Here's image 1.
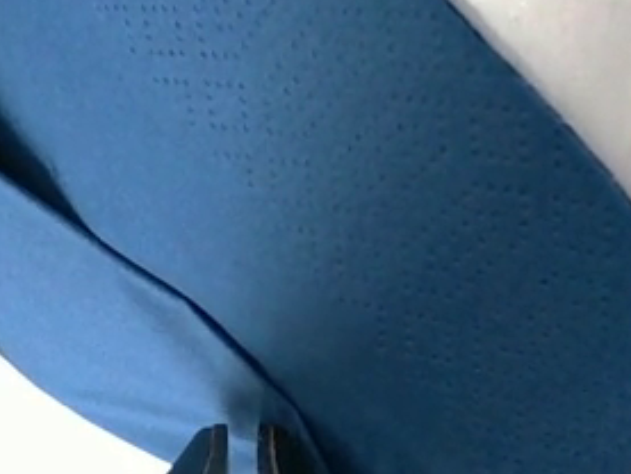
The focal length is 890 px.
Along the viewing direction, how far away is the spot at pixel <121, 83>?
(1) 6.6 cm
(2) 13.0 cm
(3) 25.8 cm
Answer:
(2)
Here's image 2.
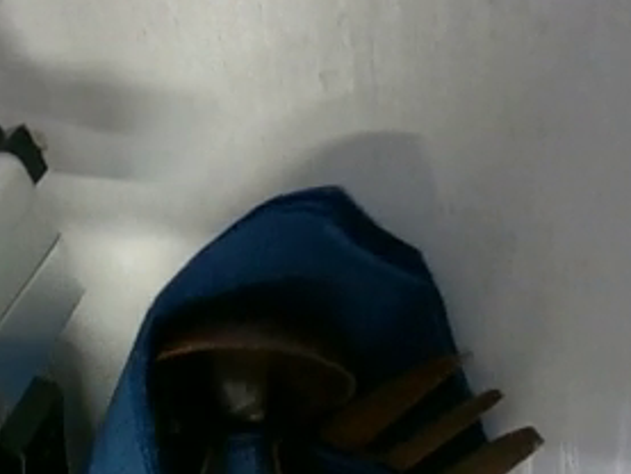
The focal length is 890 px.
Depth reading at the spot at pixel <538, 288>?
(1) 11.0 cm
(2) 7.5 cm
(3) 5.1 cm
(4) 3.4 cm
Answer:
(1)
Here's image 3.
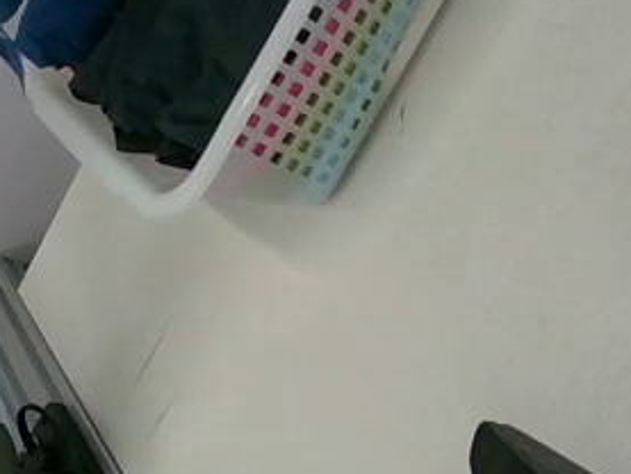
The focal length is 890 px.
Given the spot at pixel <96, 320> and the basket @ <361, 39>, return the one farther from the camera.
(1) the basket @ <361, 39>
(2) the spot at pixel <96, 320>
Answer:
(2)
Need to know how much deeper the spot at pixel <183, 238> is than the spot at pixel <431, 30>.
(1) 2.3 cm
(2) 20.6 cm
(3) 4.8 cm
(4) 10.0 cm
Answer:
(4)
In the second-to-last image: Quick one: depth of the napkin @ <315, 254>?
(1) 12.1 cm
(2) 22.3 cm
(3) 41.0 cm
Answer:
(1)
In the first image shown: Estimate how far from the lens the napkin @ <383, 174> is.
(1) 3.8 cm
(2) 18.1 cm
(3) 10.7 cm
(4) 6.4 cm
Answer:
(3)
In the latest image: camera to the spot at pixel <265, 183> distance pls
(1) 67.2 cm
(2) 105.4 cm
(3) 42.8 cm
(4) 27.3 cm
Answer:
(3)
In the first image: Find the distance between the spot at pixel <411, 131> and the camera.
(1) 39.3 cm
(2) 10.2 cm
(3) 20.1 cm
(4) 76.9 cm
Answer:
(2)
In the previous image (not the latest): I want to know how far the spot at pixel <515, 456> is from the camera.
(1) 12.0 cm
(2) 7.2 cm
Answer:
(1)
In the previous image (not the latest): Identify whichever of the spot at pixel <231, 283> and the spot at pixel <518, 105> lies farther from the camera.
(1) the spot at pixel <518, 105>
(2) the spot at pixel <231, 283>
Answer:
(2)
